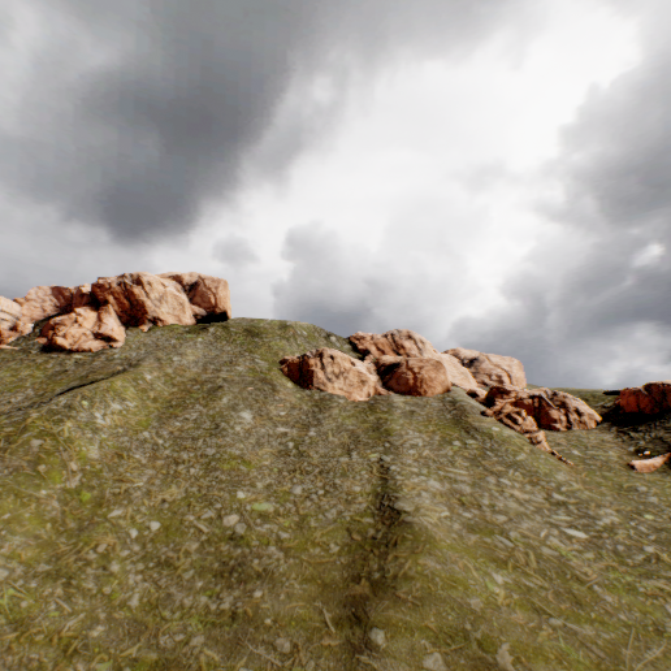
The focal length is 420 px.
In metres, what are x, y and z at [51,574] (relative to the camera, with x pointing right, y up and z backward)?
(-17.67, -14.90, -23.50)

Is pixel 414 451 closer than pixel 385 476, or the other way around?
pixel 385 476

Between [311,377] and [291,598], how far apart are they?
1510 inches

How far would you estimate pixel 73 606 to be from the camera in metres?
21.7

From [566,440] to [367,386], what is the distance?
946 inches

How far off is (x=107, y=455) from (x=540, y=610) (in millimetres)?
34893

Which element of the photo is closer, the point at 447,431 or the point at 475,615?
the point at 475,615

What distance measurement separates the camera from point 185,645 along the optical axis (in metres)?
19.7

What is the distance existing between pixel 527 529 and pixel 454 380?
174 feet

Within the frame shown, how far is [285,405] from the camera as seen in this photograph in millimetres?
52317

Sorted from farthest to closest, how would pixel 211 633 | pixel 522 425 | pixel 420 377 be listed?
1. pixel 420 377
2. pixel 522 425
3. pixel 211 633

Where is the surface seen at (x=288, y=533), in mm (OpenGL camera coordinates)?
(-3454, -14326, -28610)

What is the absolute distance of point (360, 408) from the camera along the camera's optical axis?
169 ft

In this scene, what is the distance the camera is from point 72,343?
6603cm

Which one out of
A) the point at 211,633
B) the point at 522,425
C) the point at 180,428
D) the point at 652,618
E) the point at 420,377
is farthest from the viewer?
the point at 420,377

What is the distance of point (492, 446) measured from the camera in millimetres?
41898

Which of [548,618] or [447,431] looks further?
[447,431]

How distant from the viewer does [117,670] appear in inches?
723

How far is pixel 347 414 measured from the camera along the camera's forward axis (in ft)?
164

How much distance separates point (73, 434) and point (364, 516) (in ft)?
90.3

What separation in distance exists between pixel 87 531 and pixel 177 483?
803 centimetres

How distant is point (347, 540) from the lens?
27.7m

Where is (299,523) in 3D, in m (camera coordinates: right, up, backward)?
(-2.72, -14.09, -29.80)
